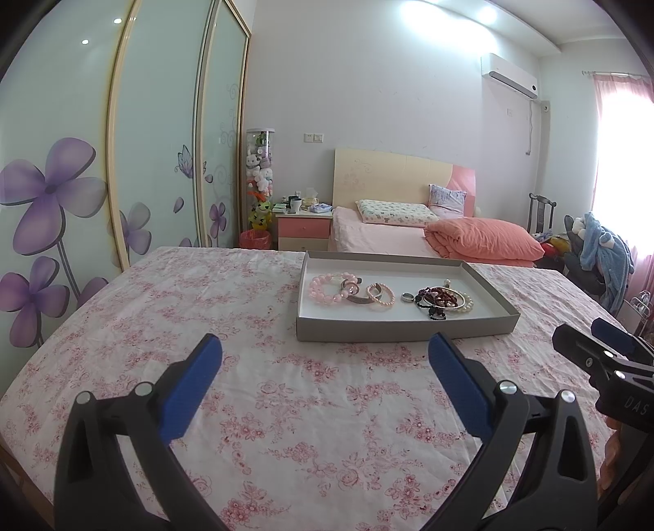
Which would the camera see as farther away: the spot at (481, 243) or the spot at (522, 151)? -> spot at (522, 151)
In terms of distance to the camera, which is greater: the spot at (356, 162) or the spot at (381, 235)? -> spot at (356, 162)
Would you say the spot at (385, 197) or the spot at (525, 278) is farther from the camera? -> spot at (385, 197)
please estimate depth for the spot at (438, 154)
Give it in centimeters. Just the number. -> 213
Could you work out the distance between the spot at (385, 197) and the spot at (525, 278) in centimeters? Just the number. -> 186
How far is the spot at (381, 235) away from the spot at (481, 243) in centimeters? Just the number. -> 67
